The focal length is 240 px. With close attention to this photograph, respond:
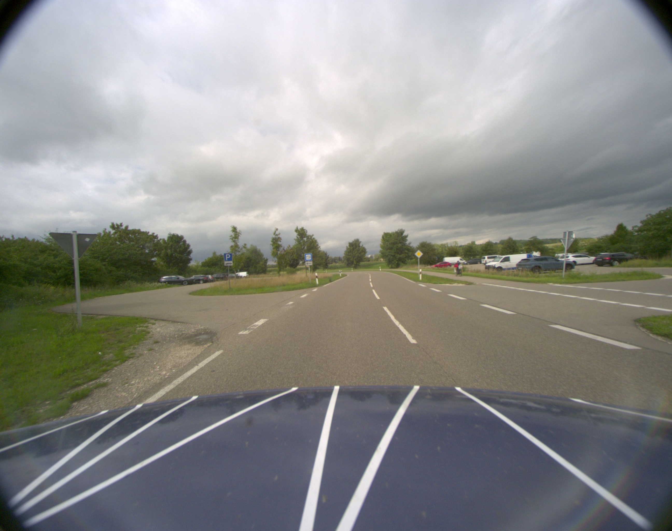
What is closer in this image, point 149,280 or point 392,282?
point 392,282

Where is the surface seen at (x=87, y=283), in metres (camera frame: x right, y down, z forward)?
(-24.10, 1.47, 22.77)

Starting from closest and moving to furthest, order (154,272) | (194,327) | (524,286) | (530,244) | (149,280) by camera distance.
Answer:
(194,327) → (524,286) → (149,280) → (154,272) → (530,244)

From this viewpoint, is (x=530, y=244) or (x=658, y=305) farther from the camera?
(x=530, y=244)

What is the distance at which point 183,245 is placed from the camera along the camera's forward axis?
168ft

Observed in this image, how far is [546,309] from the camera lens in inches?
320

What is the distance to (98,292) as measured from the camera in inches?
803

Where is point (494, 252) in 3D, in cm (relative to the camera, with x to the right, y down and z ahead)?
(4110, -408, 6168)

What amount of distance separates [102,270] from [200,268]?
43899 mm

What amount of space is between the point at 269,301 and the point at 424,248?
71.3m

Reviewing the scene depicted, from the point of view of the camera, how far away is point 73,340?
231 inches

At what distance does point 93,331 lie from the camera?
6778 mm

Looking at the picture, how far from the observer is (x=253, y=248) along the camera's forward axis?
78899mm

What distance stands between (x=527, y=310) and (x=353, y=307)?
601 cm

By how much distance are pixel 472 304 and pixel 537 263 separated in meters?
18.1

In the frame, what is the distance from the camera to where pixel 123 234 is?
116 feet

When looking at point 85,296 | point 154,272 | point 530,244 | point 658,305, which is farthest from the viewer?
point 530,244

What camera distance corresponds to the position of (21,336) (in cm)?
702

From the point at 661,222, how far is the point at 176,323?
38643 millimetres

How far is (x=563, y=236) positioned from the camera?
15599 mm

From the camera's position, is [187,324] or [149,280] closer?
[187,324]

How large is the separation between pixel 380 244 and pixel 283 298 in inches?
2414

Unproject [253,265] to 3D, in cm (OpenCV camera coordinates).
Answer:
(-2663, -94, 7465)
